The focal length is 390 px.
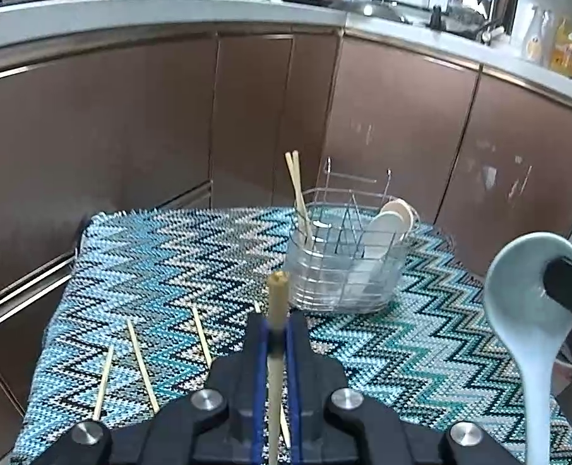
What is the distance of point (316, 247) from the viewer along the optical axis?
0.420 meters

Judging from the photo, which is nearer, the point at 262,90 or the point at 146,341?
the point at 146,341

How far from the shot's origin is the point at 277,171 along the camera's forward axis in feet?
3.576

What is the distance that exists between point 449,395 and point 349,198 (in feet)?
3.347

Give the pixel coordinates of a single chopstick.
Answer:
[276, 365]

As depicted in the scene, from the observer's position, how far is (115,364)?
0.364 m

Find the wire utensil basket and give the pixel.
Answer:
[345,264]

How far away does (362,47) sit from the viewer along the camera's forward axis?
42.87 inches

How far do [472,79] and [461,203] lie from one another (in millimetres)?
393

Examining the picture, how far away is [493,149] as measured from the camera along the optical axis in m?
1.022

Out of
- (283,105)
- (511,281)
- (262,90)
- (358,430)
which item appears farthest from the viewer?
(283,105)

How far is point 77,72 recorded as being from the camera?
432mm

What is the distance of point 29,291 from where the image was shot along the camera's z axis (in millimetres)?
487

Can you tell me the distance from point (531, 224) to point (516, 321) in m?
1.136

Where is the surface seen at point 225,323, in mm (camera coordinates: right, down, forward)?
(-69, 106, 437)

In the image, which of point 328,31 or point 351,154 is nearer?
point 328,31

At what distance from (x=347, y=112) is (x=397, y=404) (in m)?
1.026

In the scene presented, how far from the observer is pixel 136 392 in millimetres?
340

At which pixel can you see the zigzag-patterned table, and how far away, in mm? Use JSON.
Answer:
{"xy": [169, 264], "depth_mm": 507}

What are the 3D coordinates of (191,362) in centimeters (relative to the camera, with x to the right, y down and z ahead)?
(-9.8, 13.7, 38.3)
